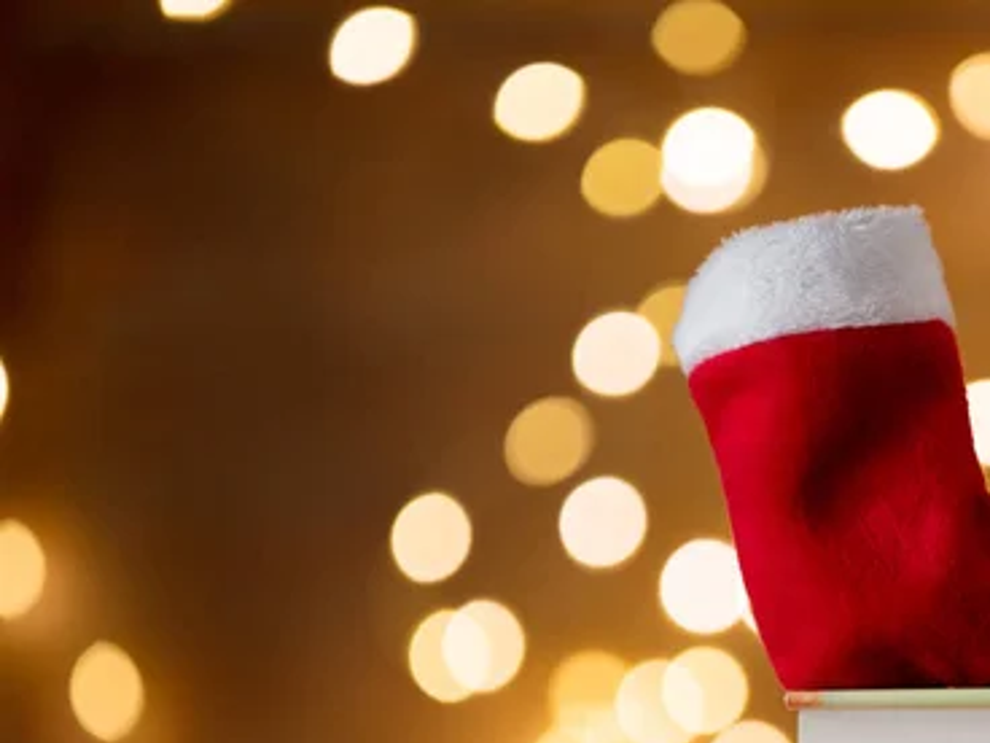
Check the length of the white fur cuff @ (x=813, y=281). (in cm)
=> ~5.6 cm
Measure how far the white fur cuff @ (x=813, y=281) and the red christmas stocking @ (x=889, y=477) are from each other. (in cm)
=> ~4.4 cm
